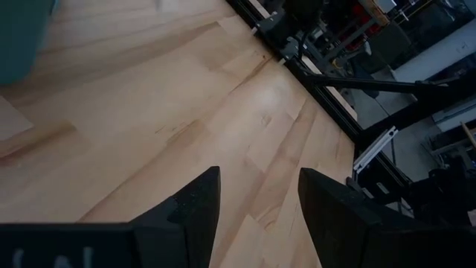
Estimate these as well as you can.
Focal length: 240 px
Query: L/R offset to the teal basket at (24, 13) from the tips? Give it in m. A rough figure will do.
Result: Left 0.16m.
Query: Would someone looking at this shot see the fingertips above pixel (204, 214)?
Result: Yep.
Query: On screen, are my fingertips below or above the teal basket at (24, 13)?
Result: Below.
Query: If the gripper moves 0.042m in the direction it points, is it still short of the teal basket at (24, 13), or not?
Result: Yep.
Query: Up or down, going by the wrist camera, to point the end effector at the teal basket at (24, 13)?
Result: Up.
